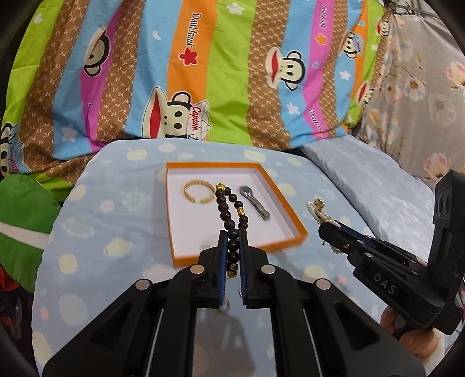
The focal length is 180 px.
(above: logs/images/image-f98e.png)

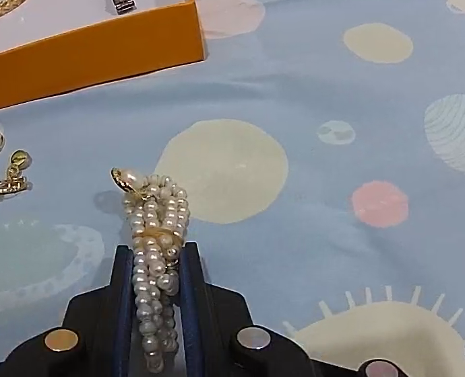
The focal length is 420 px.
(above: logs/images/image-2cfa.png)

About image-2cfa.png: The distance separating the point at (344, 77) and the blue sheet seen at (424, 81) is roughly 0.038 m.
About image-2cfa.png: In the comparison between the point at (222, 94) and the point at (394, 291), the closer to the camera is the point at (394, 291).
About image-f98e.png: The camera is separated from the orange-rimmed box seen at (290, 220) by 0.310 m.
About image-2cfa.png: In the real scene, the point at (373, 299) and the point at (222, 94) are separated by 0.103 m, point to point.
